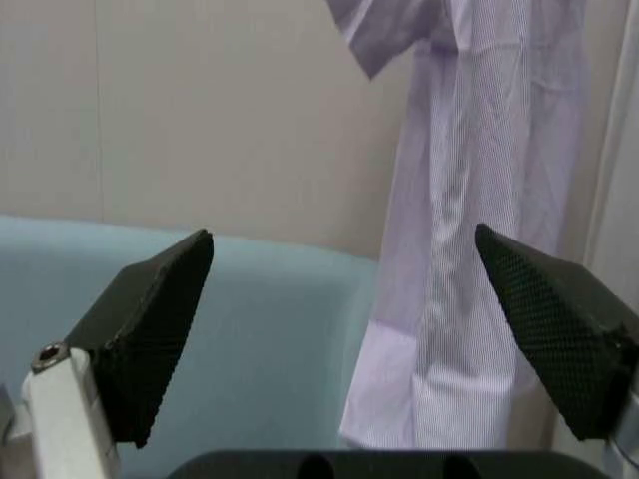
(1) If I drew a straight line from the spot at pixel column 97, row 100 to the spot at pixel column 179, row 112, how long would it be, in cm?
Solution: 17.0 centimetres.
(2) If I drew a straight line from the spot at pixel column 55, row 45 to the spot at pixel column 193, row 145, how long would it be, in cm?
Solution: 29.5 centimetres.
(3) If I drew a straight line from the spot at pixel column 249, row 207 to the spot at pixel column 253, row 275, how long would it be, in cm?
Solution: 12.3 centimetres.
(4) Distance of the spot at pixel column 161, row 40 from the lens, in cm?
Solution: 64.4 centimetres.
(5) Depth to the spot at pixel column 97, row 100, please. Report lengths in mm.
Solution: 662 millimetres.
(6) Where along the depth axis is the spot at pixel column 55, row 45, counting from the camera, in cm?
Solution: 63.0 centimetres.
